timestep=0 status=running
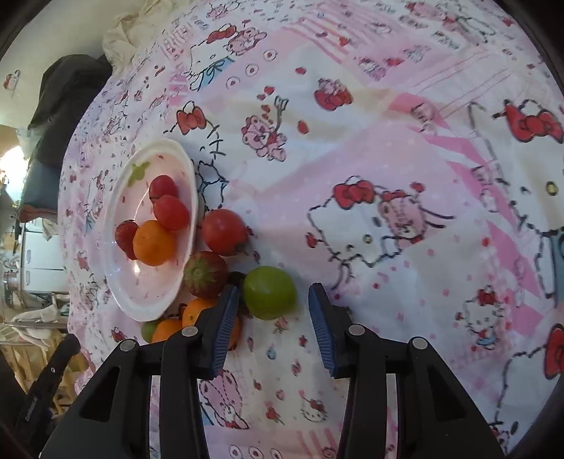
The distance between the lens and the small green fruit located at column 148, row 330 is 17.7 cm.
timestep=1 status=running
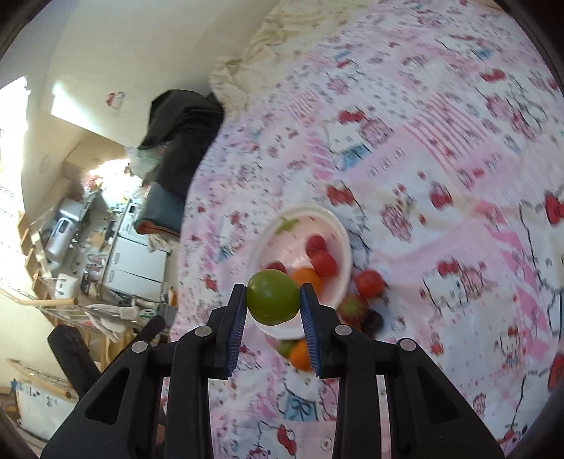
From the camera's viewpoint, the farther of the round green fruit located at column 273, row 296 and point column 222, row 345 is the round green fruit located at column 273, row 296.
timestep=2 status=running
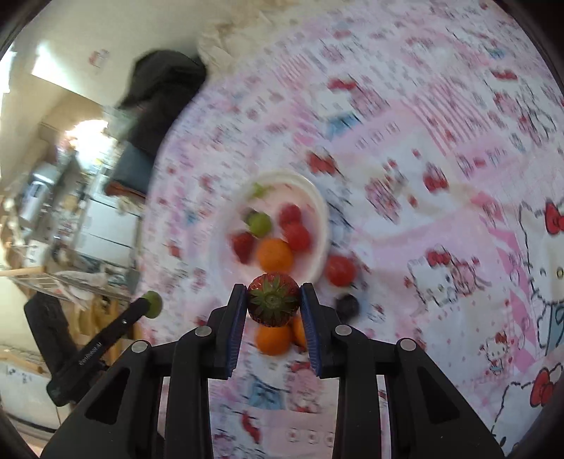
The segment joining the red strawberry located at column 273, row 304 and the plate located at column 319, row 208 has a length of 15.5 cm.
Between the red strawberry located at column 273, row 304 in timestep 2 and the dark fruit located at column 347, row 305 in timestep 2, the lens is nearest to the red strawberry.
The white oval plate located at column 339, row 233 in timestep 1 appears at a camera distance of 27.1 cm.
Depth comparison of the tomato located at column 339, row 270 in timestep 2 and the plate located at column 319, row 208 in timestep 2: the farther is the plate.
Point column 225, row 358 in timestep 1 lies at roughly 6.6 cm from the camera.
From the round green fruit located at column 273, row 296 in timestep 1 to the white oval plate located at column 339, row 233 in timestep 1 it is 18.0 cm.
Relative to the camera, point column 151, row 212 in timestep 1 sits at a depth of 61.5 cm.
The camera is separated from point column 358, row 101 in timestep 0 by 11.7 cm.
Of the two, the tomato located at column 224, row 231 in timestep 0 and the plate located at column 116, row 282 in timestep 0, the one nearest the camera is the tomato.
